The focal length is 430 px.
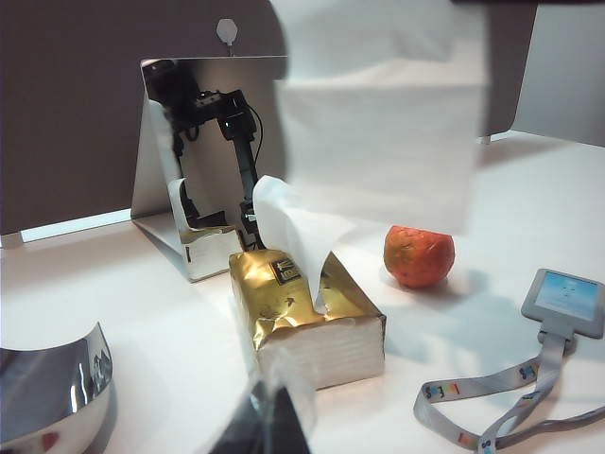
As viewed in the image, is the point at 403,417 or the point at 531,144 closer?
the point at 403,417

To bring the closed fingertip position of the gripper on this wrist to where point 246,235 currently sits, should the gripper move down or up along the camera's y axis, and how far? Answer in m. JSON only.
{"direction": "up", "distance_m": 0.029}

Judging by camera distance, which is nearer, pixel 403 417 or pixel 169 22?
pixel 403 417

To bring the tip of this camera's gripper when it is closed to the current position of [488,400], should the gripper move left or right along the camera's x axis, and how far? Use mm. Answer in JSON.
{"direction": "right", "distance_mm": 140}

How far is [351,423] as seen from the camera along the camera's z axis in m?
0.300

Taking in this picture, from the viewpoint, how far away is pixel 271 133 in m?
0.518

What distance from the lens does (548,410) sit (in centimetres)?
30.9

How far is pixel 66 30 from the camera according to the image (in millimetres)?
496

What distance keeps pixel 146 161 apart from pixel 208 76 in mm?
132

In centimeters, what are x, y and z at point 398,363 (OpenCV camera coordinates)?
(7.2, 11.2, 35.4)

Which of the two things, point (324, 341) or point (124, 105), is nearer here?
point (324, 341)

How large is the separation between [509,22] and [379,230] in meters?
0.638

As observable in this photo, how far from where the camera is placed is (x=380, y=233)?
590 millimetres

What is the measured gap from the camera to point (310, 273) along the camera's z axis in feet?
1.004

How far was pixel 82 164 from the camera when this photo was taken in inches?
22.00

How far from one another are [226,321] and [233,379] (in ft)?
0.256

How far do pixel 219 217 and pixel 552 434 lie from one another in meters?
0.369

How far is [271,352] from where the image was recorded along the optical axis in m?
0.301

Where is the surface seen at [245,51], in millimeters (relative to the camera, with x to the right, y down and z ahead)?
(-95, -258, 630)

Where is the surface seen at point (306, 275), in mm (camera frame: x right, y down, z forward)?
(-3, 35, 315)

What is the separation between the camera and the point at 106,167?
1.893 ft

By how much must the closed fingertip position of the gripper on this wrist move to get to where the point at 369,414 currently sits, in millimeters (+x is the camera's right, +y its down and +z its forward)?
(51, 95, 212)

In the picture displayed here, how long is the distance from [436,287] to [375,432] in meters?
0.207

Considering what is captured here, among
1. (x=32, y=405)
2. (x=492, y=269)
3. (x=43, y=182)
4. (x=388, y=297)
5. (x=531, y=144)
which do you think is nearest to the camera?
(x=32, y=405)

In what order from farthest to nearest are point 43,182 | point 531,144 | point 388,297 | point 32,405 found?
point 531,144, point 43,182, point 388,297, point 32,405

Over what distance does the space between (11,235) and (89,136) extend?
158 mm

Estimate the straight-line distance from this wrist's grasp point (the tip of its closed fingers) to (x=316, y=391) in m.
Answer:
0.247
